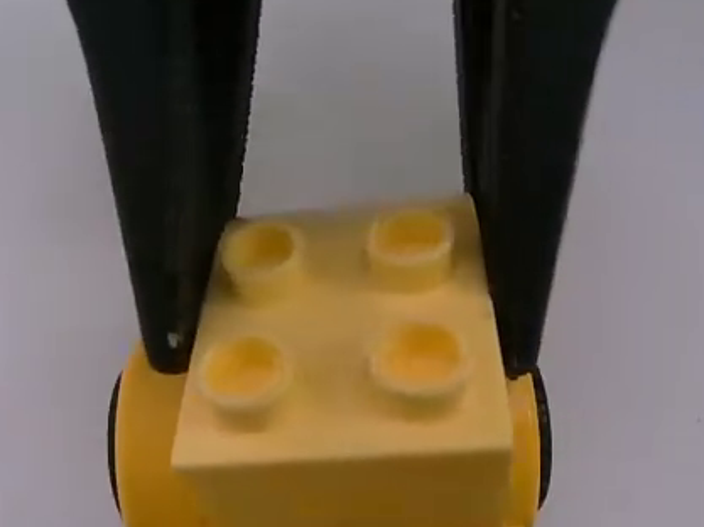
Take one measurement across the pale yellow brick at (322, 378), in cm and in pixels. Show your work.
True span ≈ 3.2 cm
Edges: (184, 391), (500, 362)
Span in pixels = √((500 - 184)² + (391 - 362)²) = 317 px
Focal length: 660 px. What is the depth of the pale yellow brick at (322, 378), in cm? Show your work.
Distance = focal length × true span / span in pixels = 660 × 3.2 / 317 = 6.7 cm
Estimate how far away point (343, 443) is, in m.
0.06
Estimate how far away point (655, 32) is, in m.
0.18
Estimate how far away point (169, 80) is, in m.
0.06
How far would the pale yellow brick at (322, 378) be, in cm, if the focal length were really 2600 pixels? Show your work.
Distance = focal length × true span / span in pixels = 2600 × 3.2 / 317 = 26.2 cm
